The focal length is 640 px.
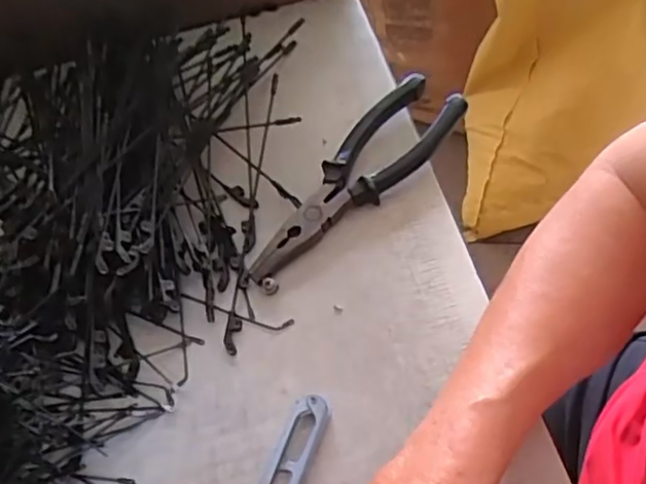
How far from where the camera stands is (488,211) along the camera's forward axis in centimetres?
122.9

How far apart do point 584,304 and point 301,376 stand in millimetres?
158

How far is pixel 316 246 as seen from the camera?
0.402 m

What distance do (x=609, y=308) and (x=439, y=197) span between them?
0.148m

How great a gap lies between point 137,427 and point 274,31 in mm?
335

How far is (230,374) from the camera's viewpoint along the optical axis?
0.362 meters

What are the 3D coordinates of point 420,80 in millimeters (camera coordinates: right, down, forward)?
(69, -108, 451)

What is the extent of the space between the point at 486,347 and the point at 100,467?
0.214 meters

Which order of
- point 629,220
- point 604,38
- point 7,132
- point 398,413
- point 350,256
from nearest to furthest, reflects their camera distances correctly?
point 629,220 → point 398,413 → point 350,256 → point 7,132 → point 604,38

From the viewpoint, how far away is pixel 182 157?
1.483 feet

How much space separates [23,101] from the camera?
1.682ft

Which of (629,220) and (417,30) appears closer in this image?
(629,220)

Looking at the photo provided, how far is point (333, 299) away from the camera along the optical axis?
38.1cm

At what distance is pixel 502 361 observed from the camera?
10.48 inches

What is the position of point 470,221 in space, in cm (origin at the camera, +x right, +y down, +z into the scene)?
(29.7, -3.7, 126.1)

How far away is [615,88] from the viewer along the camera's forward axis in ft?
3.480

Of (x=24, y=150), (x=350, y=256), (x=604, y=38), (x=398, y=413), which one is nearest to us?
(x=398, y=413)

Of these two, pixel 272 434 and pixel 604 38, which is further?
pixel 604 38

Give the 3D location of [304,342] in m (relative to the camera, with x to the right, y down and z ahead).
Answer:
(-0.009, 0.060, 0.367)

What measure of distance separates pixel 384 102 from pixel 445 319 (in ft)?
0.540

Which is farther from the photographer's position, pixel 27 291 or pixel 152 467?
pixel 27 291

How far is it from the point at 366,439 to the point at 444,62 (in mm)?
1135

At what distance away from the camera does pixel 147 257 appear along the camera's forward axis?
1.252 ft
